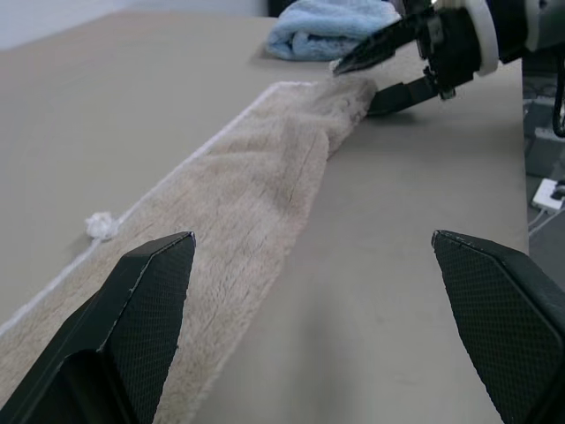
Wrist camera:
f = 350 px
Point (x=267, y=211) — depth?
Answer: It's roughly 22.2 cm from the lens.
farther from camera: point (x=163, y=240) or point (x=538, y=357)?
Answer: Farther: point (x=163, y=240)
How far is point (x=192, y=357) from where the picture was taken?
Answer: 15.1 cm, roughly.
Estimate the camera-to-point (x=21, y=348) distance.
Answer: Point (x=21, y=348) sits about 16.4 cm away.
